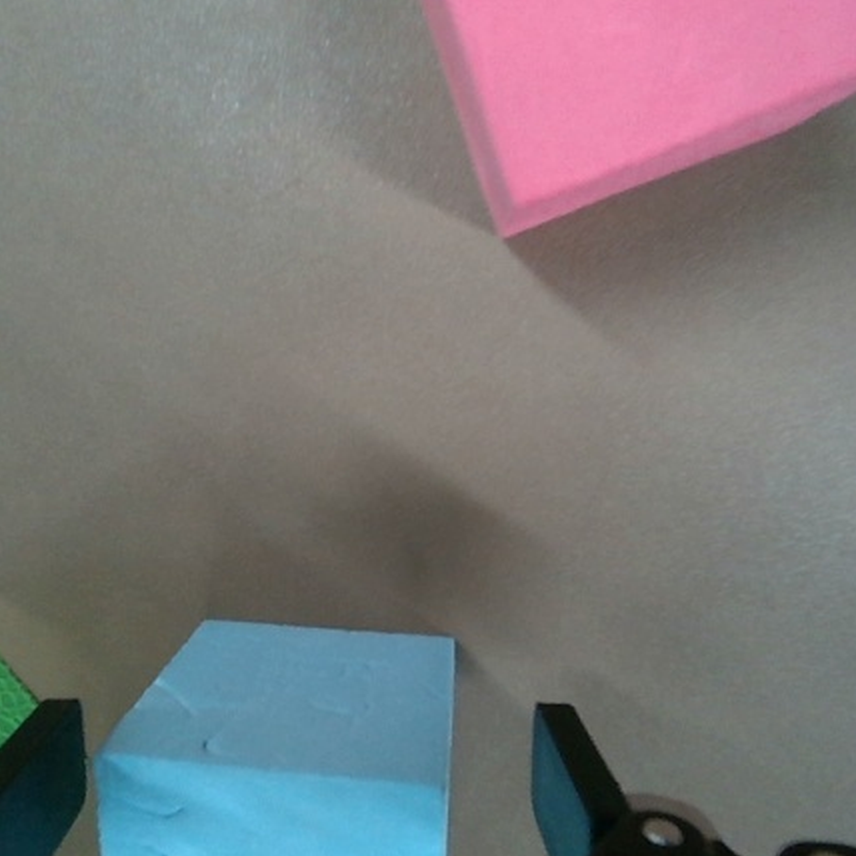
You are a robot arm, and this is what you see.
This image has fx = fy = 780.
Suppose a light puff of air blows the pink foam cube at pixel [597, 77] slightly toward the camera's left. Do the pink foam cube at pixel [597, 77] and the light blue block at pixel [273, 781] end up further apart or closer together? closer together
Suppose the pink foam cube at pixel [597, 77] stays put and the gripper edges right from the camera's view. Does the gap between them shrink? yes
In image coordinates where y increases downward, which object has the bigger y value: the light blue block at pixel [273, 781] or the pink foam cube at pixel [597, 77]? the light blue block
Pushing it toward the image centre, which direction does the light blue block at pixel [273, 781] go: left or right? right
